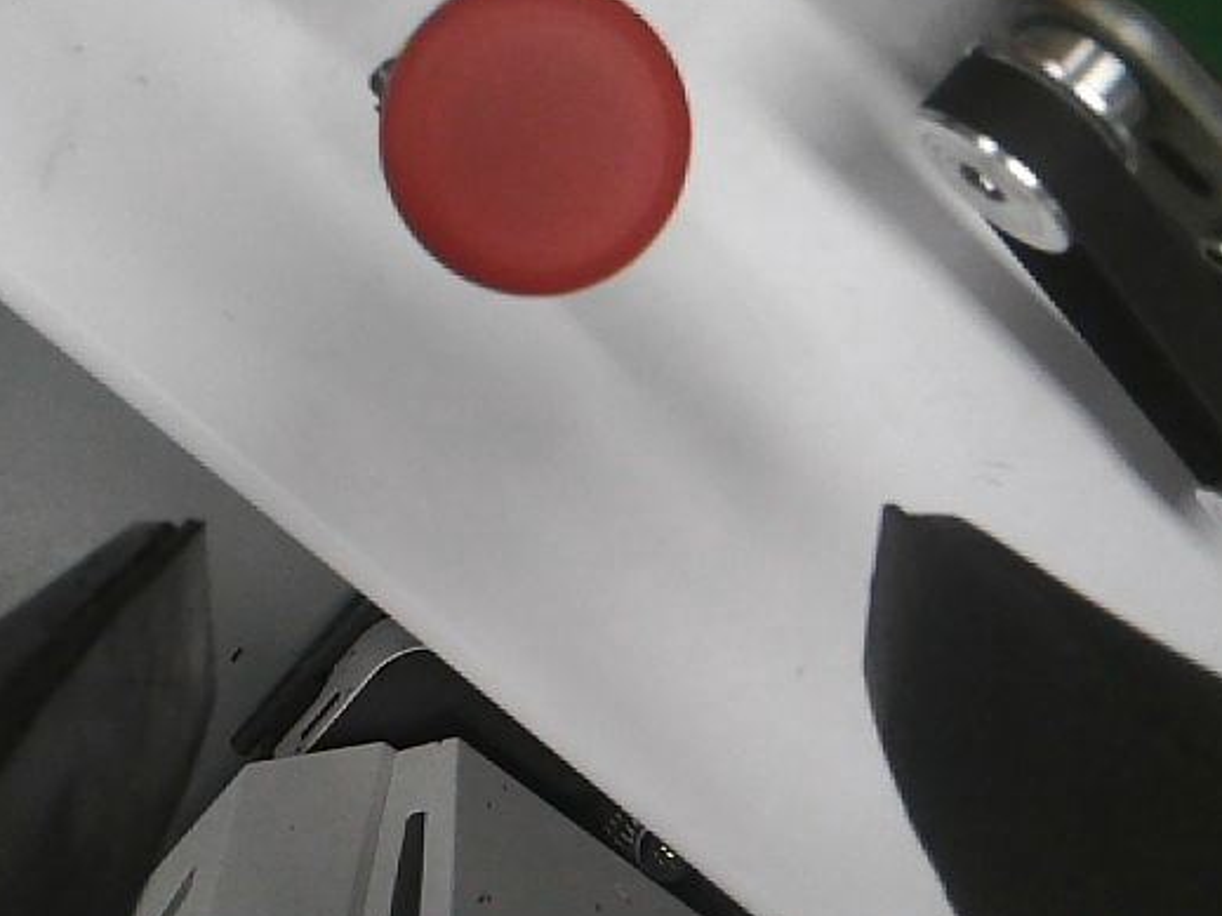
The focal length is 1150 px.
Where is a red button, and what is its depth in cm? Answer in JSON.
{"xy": [535, 116], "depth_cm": 13.9}
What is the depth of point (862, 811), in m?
0.24
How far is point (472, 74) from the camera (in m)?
0.14
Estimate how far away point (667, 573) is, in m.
0.23
